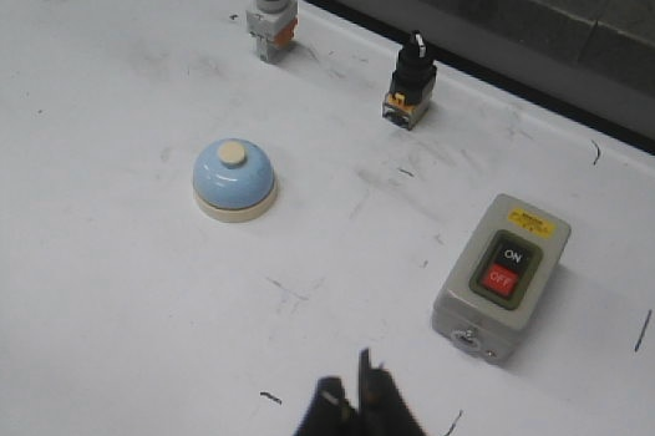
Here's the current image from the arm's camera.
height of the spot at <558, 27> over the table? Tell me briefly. Its height is 0.082m.
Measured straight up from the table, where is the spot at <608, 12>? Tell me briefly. It's 0.097m up.
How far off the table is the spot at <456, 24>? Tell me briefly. Its height is 0.037m.
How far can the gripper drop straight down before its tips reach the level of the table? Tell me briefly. I'd estimate 0.261m.
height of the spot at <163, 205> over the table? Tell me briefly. Its height is 0.000m.
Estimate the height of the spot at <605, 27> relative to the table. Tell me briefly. It's 0.095m up.
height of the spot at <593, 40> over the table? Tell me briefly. It's 0.082m up.
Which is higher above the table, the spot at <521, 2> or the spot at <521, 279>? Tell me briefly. It's the spot at <521, 2>.
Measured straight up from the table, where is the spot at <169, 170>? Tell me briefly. Its height is 0.000m.
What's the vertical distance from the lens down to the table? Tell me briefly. The camera is at 0.376m.
